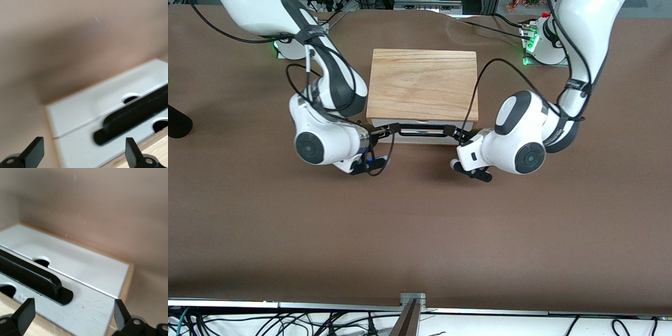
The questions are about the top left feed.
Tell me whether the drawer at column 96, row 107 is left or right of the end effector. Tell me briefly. Pretty sure it's right.
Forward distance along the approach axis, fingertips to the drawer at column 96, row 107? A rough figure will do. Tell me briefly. 0.13 m along the approach axis.
